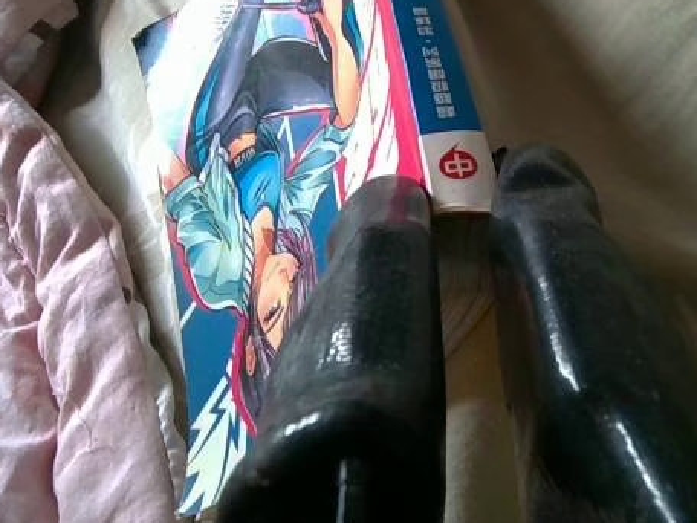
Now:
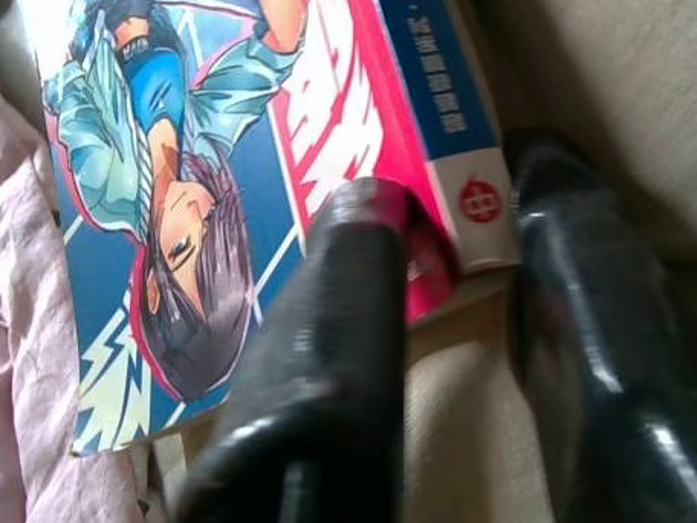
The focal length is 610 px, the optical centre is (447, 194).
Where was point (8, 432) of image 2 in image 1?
[48, 503]
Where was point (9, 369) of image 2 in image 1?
[53, 437]
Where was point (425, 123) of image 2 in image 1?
moved
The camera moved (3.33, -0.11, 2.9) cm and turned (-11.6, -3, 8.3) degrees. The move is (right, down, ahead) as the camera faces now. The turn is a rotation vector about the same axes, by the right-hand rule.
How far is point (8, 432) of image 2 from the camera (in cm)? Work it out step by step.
In image 1: (48, 503)
Lens distortion: small
With the camera's turn undone = (48, 503) rotated by (11.6, 3, -8.3) degrees = (157, 399)
Shift in x = 157 − 8 = 149 px
Pixels from centre = 157 − 447 = -290 px
Depth = (focal length × move right − pixels from centre × move ahead) ÷ shift = (610 × 3.33 − (-290) × 2.9) ÷ 149 = (2031.3 − (-841)) ÷ 149 = 2872.3 ÷ 149 = 19.3 cm
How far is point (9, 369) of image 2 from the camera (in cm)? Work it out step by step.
In image 1: (53, 437)
Lens distortion: small
With the camera's turn undone = (53, 437) rotated by (11.6, 3, -8.3) degrees = (146, 344)
Shift in x = 146 − 9 = 137 px
Pixels from centre = 146 − 447 = -301 px
Depth = (focal length × move right − pixels from centre × move ahead) ÷ shift = (610 × 3.33 − (-301) × 2.9) ÷ 137 = (2031.3 − (-872.9)) ÷ 137 = 2904.2 ÷ 137 = 21.2 cm
